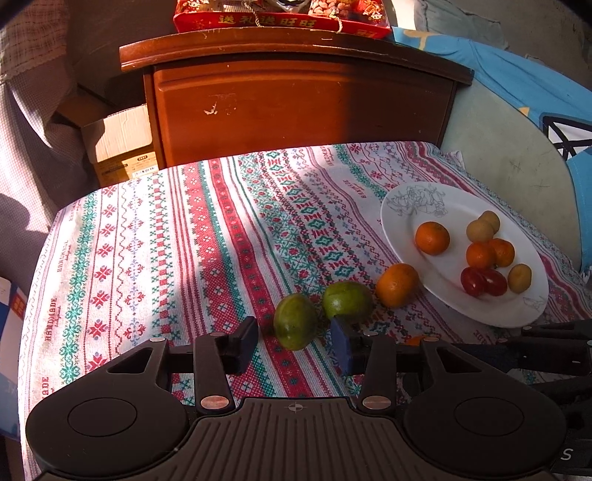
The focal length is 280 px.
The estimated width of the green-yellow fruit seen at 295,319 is 2.6cm.
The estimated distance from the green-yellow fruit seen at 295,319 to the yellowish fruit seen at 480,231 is 21.1cm.
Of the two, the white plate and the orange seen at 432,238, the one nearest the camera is the orange.
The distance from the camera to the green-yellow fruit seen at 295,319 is 15.9cm.
